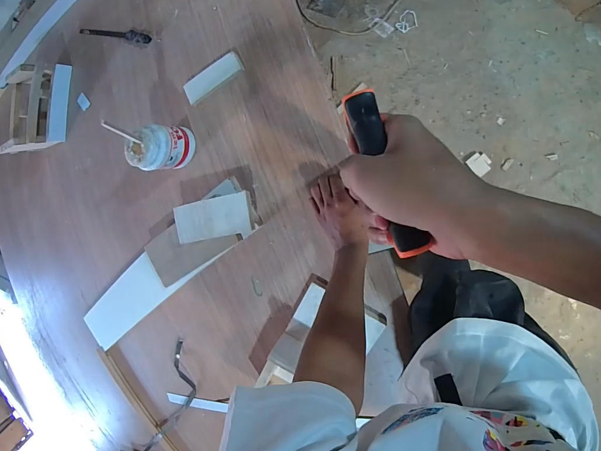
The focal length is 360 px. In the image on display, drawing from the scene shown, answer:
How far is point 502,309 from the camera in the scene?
1.511 feet

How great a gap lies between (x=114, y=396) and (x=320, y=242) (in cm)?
80.0

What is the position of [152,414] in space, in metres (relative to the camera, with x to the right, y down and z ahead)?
(-0.440, 0.489, 0.839)

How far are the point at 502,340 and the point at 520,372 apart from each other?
0.061 meters

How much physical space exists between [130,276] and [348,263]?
0.506m

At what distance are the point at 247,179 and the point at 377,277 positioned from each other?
29.6cm

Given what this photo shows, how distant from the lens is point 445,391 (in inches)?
14.60

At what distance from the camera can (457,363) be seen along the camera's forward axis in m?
0.400

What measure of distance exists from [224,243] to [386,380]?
0.401 metres

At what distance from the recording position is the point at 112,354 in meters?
0.841

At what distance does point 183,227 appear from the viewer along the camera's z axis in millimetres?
649

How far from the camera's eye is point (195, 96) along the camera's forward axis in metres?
0.639

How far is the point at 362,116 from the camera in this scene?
0.760ft

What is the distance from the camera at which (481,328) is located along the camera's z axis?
0.425 m

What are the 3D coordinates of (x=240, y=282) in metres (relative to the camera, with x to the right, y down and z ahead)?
(-0.120, 0.108, 0.693)

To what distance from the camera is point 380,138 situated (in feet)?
0.757

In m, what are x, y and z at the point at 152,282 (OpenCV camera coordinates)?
(-0.320, 0.108, 0.716)
